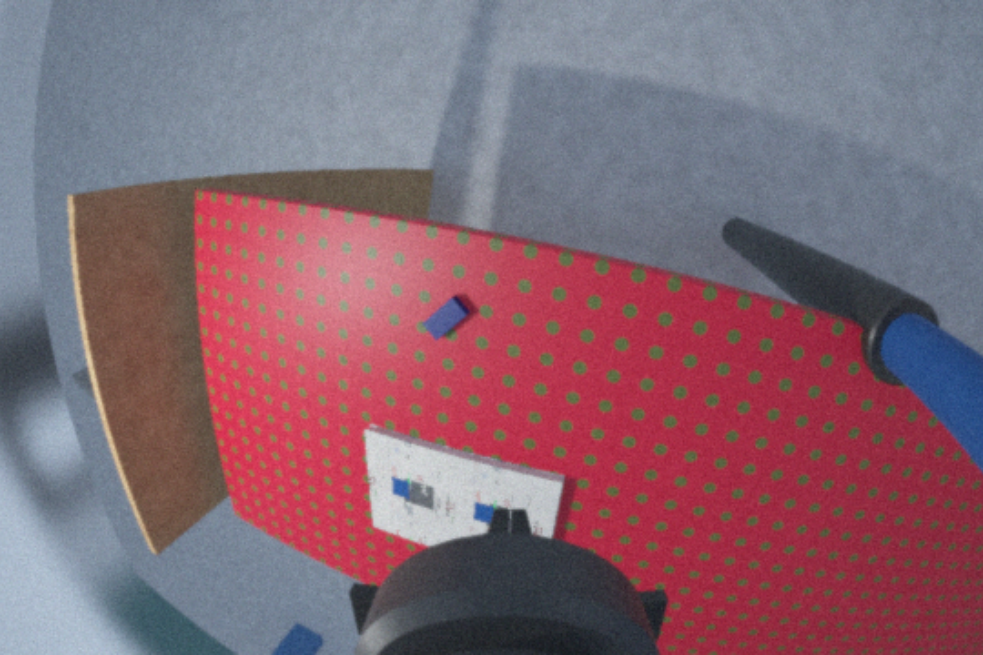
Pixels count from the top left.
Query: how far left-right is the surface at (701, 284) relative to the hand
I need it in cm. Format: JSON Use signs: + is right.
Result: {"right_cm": 17.0}
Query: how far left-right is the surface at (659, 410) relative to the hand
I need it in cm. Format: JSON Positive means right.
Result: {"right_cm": 14.4}
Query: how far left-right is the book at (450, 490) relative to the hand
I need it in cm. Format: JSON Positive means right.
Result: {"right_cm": -7.7}
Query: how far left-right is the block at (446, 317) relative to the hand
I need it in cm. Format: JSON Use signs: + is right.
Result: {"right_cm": -6.7}
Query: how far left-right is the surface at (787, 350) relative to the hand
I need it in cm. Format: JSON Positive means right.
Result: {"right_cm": 25.9}
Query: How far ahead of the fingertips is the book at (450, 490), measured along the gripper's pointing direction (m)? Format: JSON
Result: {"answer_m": 0.343}
